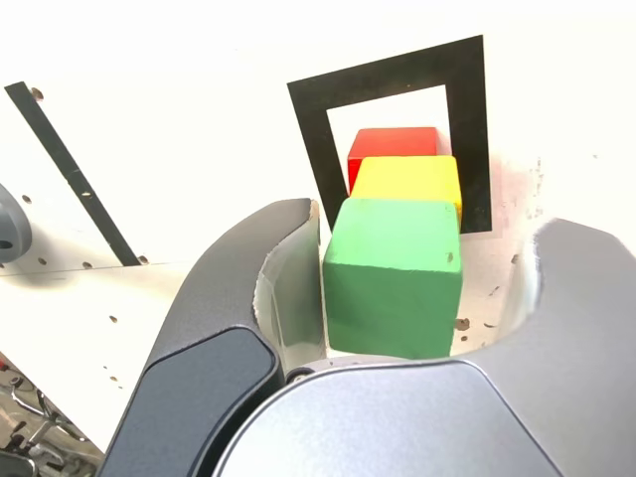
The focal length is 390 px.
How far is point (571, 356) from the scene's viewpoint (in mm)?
60

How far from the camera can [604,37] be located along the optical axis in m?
0.163

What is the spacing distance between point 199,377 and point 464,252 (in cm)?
20.7

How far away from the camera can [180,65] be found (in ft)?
0.704

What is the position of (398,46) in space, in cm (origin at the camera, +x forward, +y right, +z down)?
(18.4, 4.0, -9.2)

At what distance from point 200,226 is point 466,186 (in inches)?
7.08

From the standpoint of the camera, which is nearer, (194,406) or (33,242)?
(194,406)

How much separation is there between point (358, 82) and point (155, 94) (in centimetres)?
12.1

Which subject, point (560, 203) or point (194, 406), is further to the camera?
point (560, 203)

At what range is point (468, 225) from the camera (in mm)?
228

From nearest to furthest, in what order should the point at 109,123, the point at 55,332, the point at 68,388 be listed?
the point at 109,123 → the point at 55,332 → the point at 68,388

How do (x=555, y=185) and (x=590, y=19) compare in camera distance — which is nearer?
(x=590, y=19)

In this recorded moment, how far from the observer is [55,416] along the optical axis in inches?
86.19

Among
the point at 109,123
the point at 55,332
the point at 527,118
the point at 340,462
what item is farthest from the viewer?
the point at 55,332

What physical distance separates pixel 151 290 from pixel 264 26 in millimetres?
239

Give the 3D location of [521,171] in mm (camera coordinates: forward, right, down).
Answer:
(203, 109, -36)

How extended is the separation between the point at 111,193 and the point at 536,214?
0.921 feet

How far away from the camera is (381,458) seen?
0.050m

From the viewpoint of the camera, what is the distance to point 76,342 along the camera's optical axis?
0.422 meters

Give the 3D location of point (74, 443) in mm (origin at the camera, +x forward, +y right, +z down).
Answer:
(2449, -1537, 1306)

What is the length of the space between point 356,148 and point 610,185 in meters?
0.132

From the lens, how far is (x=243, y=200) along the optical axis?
0.843 ft

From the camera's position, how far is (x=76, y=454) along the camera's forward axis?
102.18 inches
